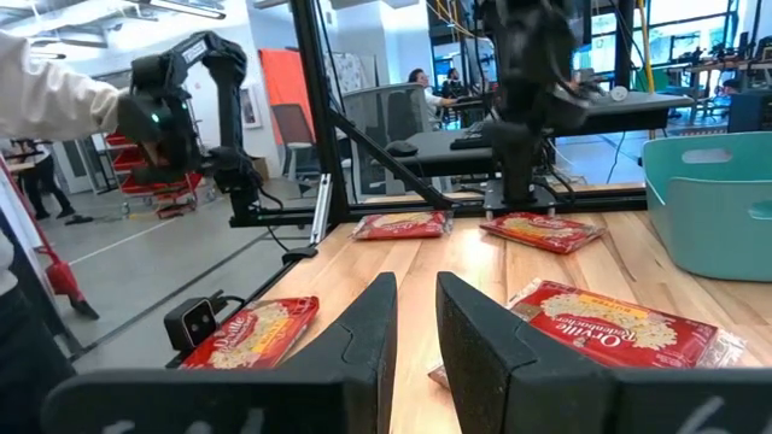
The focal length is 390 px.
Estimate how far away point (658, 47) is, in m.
4.397
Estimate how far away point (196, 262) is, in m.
3.142
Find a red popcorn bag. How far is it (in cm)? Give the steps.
Position in the image: (559, 235)
Endpoints: (491, 221), (589, 242)
Apparent size = sqrt((589 - 491)^2 + (242 - 221)^2) = 100 px
Physical size: about 16.2 cm
Depth = focal length * physical size / apparent size = 390 * 16.2 / 100 = 63.2 cm
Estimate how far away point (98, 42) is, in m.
4.609
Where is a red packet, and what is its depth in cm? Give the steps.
Position in the image: (408, 224)
Endpoints: (354, 228), (449, 223)
Apparent size = sqrt((449 - 354)^2 + (228 - 223)^2) = 95 px
Physical size: about 18.2 cm
Depth = focal length * physical size / apparent size = 390 * 18.2 / 95 = 74.7 cm
